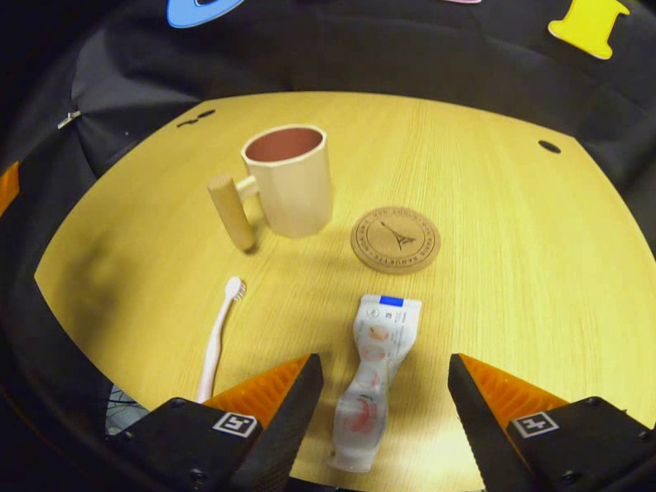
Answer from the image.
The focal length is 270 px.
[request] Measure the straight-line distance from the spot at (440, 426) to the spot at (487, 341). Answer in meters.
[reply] 0.097
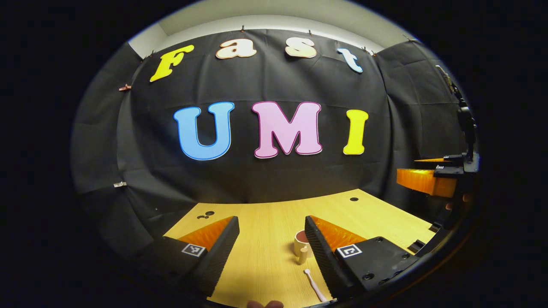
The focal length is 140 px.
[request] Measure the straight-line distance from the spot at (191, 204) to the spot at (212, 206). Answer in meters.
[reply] 0.143
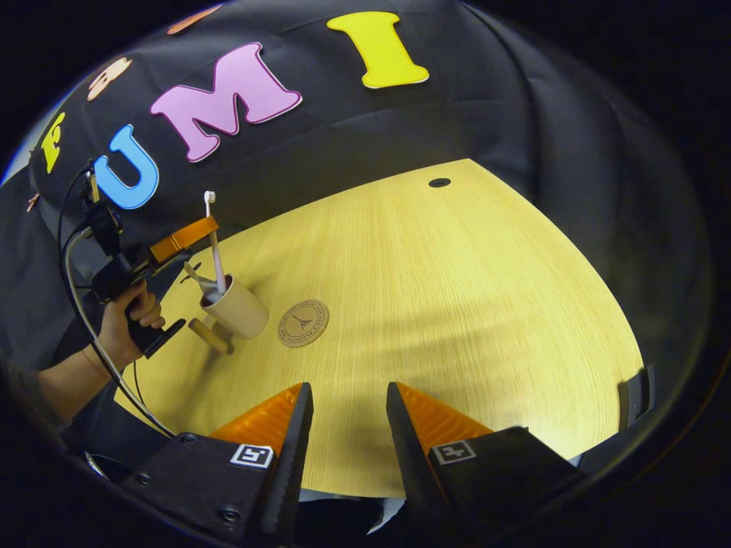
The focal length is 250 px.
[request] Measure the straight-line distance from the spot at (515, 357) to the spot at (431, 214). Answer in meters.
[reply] 0.354
